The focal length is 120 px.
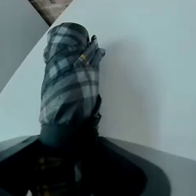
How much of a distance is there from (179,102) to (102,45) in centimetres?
12.5

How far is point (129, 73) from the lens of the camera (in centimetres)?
14.9

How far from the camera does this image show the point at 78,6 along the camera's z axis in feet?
0.78

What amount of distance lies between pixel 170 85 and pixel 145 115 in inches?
1.64

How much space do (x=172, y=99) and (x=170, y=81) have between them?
2.0cm

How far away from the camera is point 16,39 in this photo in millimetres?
460

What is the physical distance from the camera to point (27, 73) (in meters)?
0.21

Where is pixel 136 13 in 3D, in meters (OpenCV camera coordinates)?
(0.069, -0.131, 0.176)

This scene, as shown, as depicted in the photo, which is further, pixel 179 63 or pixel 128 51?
pixel 128 51

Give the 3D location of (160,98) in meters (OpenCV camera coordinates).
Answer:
(0.065, 0.002, 0.129)

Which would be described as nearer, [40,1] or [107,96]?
[107,96]

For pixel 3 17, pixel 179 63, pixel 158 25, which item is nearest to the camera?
pixel 179 63

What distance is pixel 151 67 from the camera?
14.3cm

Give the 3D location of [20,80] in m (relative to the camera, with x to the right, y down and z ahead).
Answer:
(-0.148, -0.030, 0.209)

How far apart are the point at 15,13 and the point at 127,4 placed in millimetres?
513

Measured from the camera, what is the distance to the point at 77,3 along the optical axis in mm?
241

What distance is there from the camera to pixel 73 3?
0.25 meters

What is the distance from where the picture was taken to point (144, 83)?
0.14 meters

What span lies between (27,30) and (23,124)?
53.1 centimetres

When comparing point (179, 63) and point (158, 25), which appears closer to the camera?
point (179, 63)

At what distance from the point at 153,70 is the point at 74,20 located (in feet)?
0.60

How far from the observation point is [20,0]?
386mm

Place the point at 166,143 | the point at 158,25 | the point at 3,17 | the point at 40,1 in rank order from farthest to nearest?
the point at 40,1, the point at 3,17, the point at 158,25, the point at 166,143
